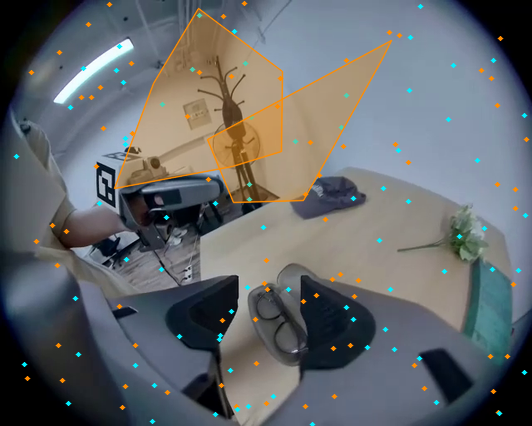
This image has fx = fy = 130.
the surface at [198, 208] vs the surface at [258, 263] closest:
The surface at [198, 208].
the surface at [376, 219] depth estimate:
15 inches.
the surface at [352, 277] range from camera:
10 inches.
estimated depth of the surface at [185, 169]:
57 inches.
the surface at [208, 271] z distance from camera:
14 inches.
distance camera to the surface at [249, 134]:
68 inches.
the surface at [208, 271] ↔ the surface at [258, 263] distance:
7 inches.
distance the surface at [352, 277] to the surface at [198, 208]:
14 inches.
